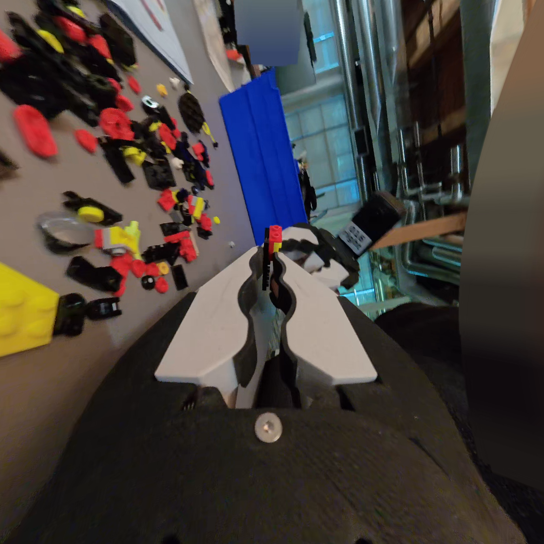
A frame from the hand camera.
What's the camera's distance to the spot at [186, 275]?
Somewhere near 16.6 cm.
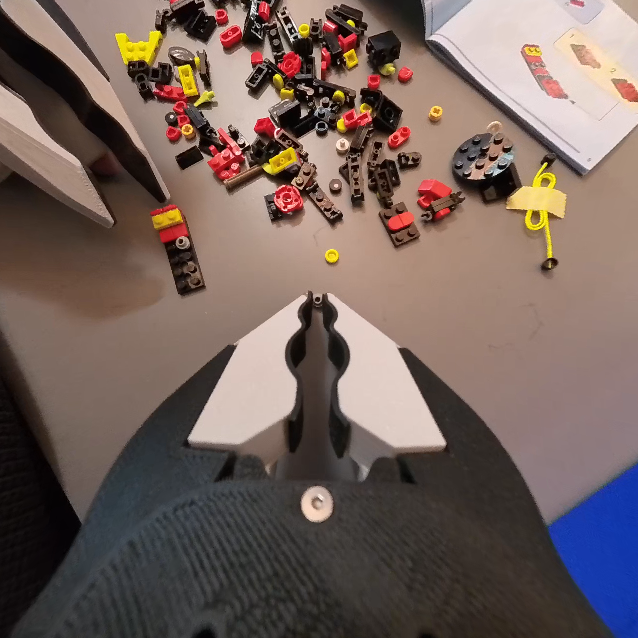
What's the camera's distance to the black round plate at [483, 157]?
Somewhere near 16.1 cm.
